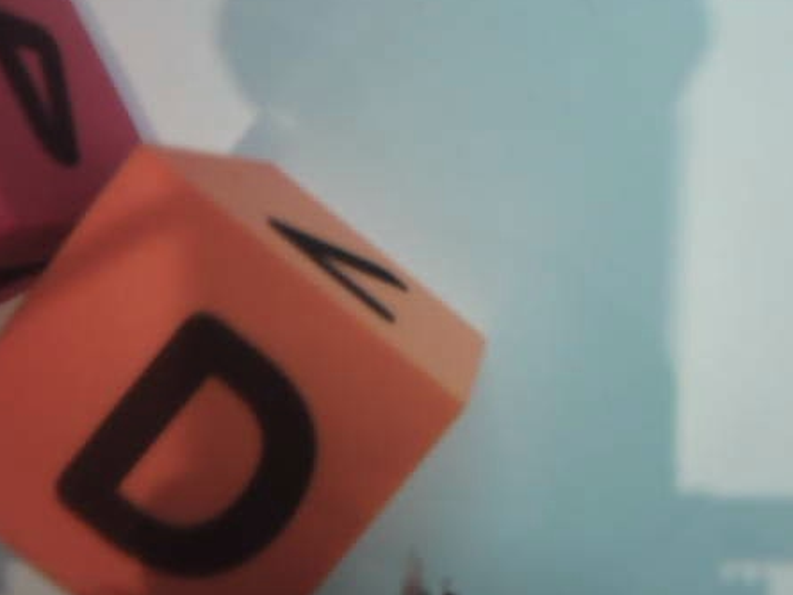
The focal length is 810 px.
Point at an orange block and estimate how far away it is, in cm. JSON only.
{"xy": [220, 382], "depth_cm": 10.1}
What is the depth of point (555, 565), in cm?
15.6
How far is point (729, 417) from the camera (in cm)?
15.3
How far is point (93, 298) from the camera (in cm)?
10.0
